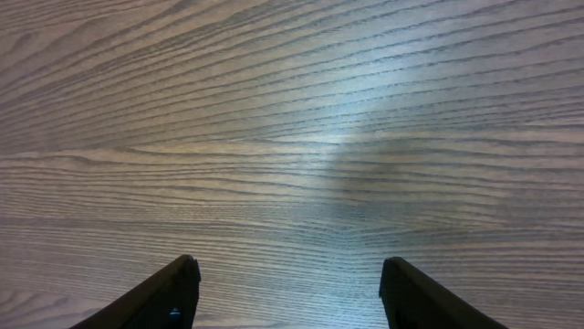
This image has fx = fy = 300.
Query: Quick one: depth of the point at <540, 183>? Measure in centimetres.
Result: 19.5
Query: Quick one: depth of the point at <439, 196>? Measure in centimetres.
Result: 21.3
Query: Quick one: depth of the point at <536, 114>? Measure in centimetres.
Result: 19.1
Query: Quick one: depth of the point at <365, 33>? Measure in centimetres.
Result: 21.2
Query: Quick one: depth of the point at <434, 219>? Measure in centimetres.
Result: 21.6
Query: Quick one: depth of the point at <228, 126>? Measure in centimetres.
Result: 25.0
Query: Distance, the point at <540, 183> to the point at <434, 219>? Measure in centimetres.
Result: 7.0
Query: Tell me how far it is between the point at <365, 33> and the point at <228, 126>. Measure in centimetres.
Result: 12.9
